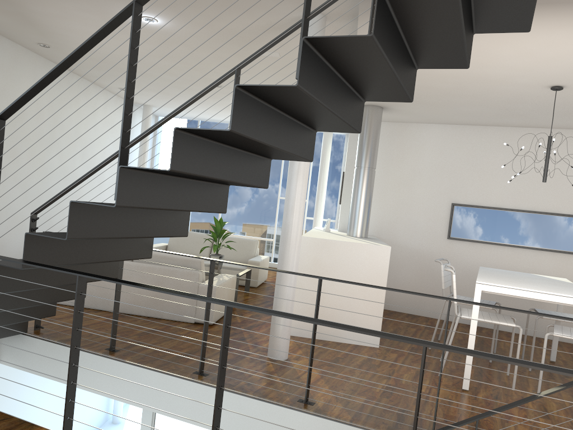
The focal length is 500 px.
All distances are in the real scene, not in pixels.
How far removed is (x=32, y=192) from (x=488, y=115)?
4930mm

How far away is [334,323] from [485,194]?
4368 mm

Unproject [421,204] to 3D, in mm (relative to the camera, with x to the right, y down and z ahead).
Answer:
(1549, -275, 5709)

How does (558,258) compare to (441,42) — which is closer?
(441,42)

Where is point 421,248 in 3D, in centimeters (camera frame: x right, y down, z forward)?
(155, 24, 571)

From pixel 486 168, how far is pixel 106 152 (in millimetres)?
5085

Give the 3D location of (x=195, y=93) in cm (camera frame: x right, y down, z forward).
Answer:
(-119, -175, 648)

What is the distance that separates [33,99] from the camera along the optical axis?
5.38 m

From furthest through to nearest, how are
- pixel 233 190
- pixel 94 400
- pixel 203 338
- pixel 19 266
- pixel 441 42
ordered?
pixel 233 190, pixel 94 400, pixel 203 338, pixel 19 266, pixel 441 42

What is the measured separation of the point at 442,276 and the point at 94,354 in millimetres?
2794

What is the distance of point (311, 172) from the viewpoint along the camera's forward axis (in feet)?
28.1

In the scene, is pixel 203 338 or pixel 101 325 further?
pixel 101 325

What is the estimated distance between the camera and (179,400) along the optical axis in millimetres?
2986

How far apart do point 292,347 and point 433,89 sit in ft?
8.04

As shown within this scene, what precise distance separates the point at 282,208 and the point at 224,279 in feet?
13.8

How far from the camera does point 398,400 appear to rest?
2.96m

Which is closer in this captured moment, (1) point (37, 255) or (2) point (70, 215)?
(2) point (70, 215)

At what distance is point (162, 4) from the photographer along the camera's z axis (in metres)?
3.54

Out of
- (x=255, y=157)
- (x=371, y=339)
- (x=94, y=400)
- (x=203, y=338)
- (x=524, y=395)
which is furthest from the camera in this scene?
(x=94, y=400)

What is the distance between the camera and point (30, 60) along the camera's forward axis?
5.25 m

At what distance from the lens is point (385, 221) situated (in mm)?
5863

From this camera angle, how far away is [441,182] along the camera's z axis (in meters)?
5.62

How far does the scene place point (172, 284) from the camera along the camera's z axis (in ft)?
13.8
